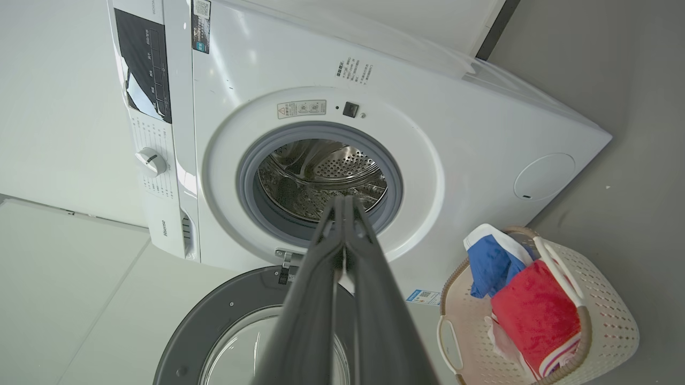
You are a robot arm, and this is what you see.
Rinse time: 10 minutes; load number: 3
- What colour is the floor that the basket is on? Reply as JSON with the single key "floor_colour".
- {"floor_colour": "grey"}
- depth of the door @ (214, 315)
Roughly is fine. Spell it out.
- fifty-six centimetres
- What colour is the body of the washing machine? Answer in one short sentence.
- The washing machine's body is white.
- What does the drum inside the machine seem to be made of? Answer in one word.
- Metal
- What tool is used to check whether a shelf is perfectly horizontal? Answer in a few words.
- A spirit level
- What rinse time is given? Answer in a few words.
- 10 minutes
- So how far is point (600, 267) from the door @ (214, 315)? Roughly is fine. Spell it out.
- seventy-five centimetres
